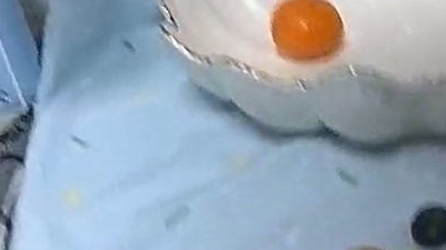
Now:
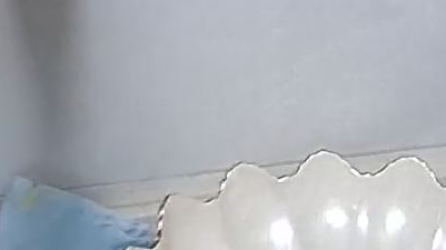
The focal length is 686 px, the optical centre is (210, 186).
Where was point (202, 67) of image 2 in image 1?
out of view
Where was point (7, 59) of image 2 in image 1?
out of view
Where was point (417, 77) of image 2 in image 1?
out of view
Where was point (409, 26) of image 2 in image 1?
out of view
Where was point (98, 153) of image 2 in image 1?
out of view
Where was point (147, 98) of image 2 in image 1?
out of view
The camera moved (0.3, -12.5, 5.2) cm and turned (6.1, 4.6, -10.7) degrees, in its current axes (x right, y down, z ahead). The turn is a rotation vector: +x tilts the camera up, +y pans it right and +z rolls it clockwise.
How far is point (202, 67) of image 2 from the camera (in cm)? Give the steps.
Same point in image 1: out of view, so can't triangulate
Depth by eye ≈ 44.5 cm
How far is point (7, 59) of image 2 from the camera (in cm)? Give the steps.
Same point in image 1: out of view, so can't triangulate
Depth by eye ≈ 41.4 cm
